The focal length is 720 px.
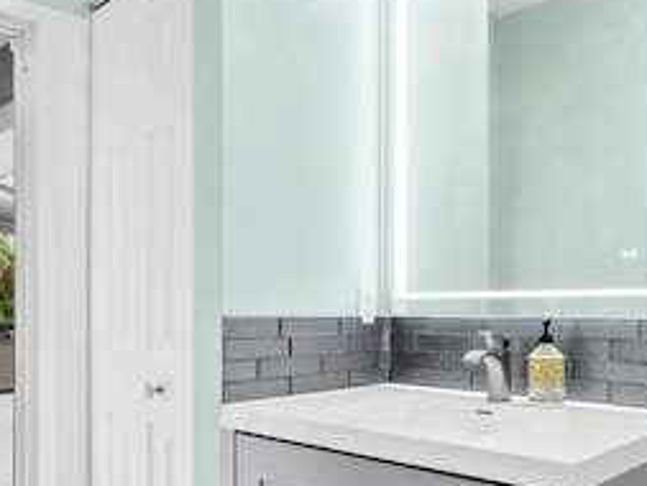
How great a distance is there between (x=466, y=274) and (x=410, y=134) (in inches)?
17.4

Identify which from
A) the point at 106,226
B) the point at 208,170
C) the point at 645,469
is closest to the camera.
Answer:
the point at 645,469

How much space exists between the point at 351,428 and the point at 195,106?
93 cm

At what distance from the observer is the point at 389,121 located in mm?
2102

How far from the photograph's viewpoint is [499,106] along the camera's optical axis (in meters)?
1.90

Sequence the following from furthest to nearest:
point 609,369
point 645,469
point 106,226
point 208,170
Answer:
point 106,226, point 208,170, point 609,369, point 645,469

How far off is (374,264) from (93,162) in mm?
901

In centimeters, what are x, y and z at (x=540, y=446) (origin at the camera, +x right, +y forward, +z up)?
(35, 109, -33)

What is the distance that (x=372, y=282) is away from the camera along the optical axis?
2070 millimetres

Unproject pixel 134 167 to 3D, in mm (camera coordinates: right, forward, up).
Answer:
(-503, 2134, 196)

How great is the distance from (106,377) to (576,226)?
142 centimetres

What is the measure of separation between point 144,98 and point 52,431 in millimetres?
1000

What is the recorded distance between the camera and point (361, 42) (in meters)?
2.12

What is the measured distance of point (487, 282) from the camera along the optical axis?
6.15ft

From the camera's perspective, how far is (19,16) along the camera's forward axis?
2.26 metres

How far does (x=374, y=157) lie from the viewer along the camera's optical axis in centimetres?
212

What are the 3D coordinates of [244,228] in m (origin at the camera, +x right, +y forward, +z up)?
(-0.17, 1.77, 0.03)

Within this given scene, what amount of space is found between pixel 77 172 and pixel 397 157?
0.96 m

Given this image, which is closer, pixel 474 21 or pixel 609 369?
pixel 609 369

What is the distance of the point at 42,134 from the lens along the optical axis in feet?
7.50

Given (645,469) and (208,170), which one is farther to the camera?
(208,170)

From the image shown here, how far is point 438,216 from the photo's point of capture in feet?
6.57

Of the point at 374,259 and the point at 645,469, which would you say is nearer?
the point at 645,469
